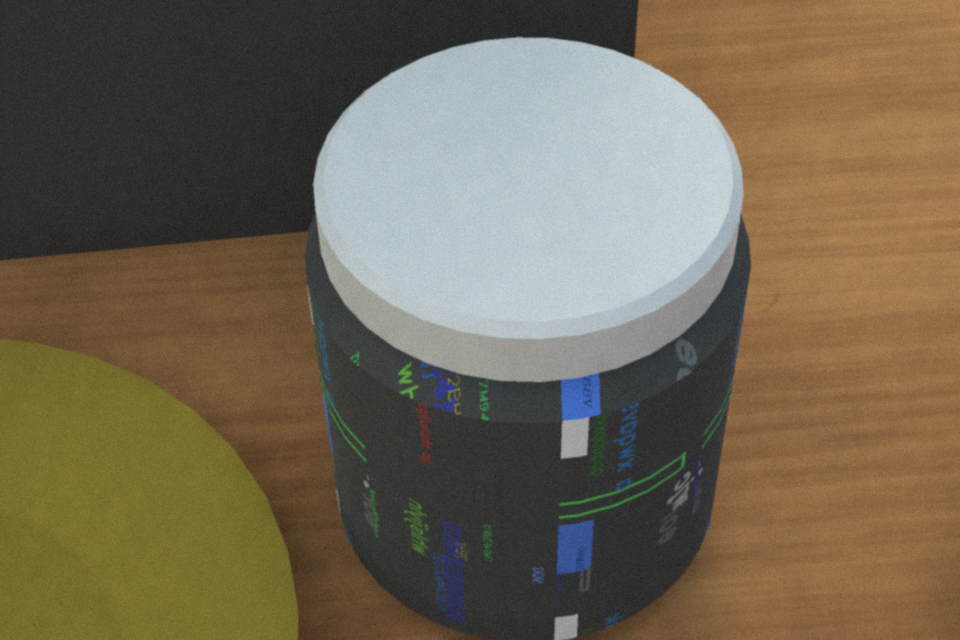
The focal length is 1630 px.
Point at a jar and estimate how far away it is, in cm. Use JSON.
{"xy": [527, 331], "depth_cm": 26.3}
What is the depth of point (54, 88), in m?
0.37
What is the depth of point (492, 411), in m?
0.28
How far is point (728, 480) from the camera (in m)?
0.36
